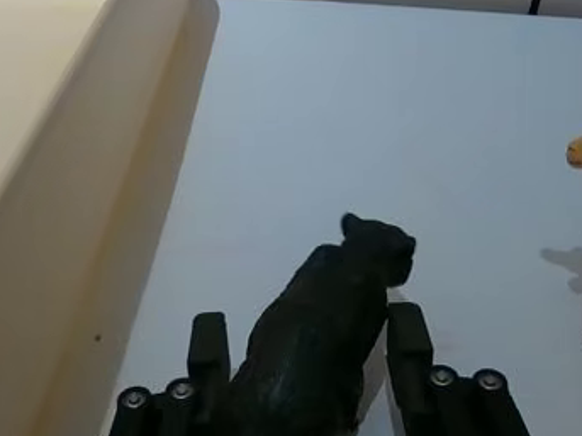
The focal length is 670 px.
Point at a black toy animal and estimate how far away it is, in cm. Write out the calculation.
Location: (287, 404)
Opposite edges: (252, 331), (362, 383)
Size in the image = √((362 - 252)² + (383 - 331)²) = 122 px
Physical size ≈ 2.8 cm
Distance = focal length × physical size / size in the image = 670 × 2.8 / 122 = 15.4 cm
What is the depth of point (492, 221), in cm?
24.5
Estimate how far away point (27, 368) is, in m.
0.16
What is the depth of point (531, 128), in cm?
28.7
